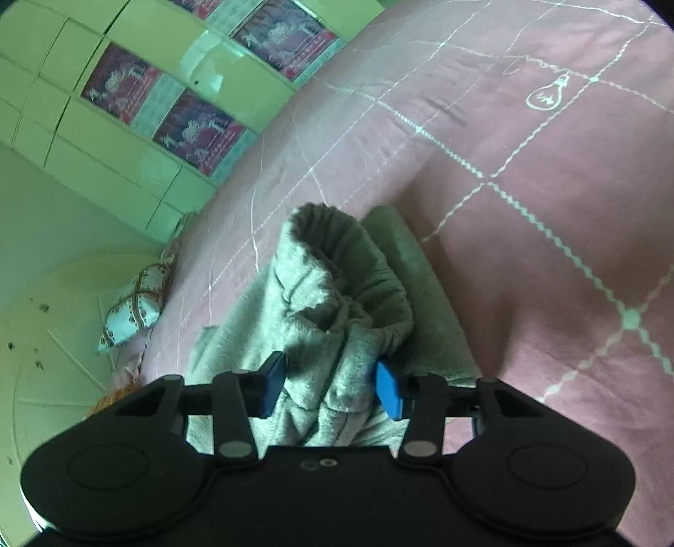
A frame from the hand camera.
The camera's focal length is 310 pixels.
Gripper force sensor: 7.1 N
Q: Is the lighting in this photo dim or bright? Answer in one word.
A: Dim
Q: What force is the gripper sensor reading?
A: The gripper force sensor reads 7.1 N.
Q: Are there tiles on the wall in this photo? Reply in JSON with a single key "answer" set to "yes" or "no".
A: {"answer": "yes"}
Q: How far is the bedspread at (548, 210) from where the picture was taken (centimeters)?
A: 16.1 cm
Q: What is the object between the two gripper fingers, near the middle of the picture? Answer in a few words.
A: A bunched-up grey cloth
